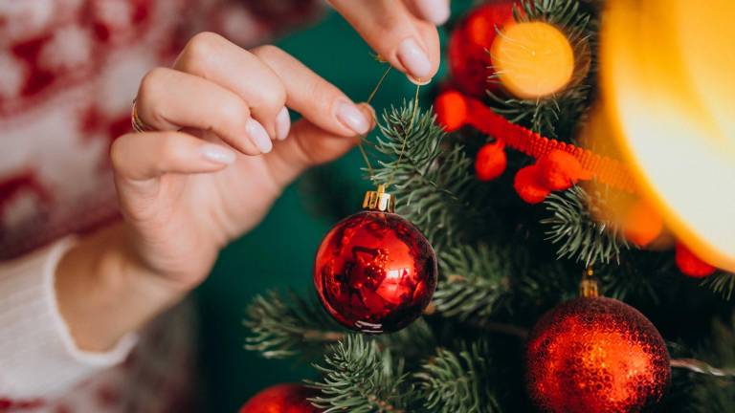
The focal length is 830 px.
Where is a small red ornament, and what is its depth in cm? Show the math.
Location: (375, 268)
Opposite edges: (373, 331), (381, 185)
Apparent size = sqrt((381 - 373)**2 + (331 - 185)**2) = 146 px
True size ~ 5.8 cm
Depth = focal length * true size / apparent size = 830 * 5.8 / 146 = 33.0 cm
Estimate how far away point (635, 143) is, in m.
0.32
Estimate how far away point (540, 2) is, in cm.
34.4
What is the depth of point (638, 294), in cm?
37.6
